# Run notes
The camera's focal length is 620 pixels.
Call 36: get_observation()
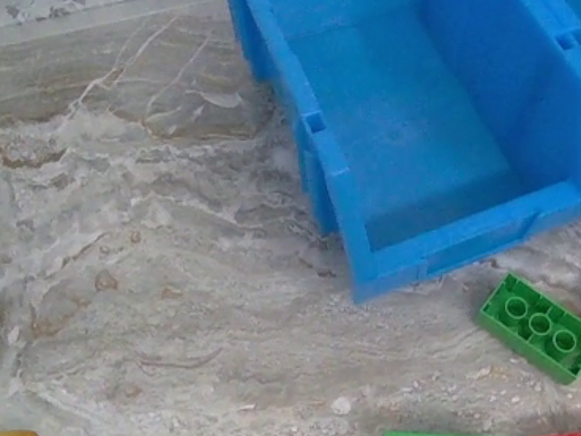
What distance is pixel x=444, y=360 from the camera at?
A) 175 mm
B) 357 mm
B) 357 mm
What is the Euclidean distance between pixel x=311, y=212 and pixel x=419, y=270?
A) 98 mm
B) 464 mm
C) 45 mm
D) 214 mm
A) 98 mm
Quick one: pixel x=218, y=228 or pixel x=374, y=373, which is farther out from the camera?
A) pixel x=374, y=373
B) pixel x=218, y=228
B) pixel x=218, y=228
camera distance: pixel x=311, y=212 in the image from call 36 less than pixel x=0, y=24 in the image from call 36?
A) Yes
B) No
A) Yes
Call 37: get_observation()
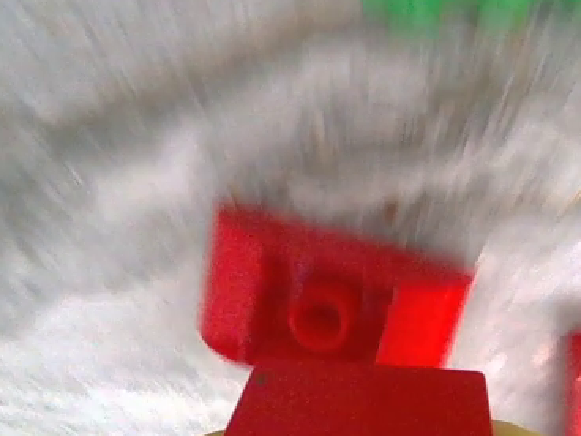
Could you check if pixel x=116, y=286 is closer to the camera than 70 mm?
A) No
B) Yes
A) No
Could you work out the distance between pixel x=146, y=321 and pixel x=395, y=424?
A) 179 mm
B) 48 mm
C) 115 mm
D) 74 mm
C) 115 mm
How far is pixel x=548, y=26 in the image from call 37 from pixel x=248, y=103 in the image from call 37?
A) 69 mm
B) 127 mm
A) 69 mm
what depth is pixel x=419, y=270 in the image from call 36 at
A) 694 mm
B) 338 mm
B) 338 mm
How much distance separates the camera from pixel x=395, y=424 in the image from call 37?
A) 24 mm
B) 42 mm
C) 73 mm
C) 73 mm
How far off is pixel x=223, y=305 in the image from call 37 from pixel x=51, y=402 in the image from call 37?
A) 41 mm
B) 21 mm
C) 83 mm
C) 83 mm
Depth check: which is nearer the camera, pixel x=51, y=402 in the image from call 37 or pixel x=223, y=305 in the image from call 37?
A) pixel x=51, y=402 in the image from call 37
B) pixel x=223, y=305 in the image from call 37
B) pixel x=223, y=305 in the image from call 37
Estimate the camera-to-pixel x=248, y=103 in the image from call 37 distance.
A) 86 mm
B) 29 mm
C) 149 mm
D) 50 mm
C) 149 mm
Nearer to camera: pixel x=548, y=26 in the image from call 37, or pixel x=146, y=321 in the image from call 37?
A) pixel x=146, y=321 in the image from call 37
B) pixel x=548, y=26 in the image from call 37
B) pixel x=548, y=26 in the image from call 37
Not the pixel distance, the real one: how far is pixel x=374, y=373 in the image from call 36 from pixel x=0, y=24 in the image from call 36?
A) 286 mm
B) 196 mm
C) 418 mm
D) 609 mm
C) 418 mm
